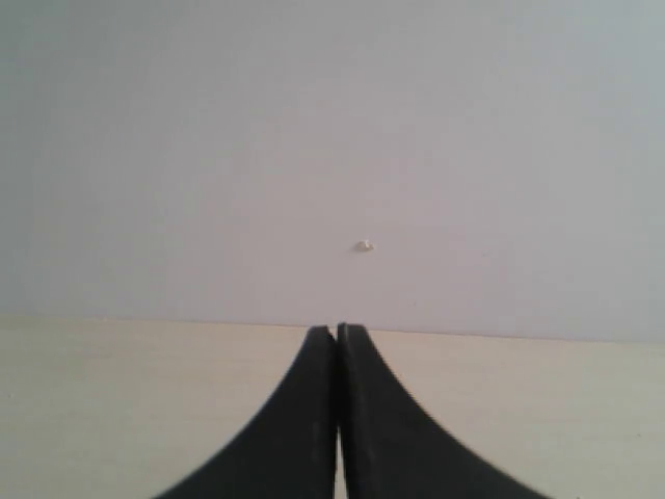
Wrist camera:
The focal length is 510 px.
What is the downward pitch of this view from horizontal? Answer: 17 deg
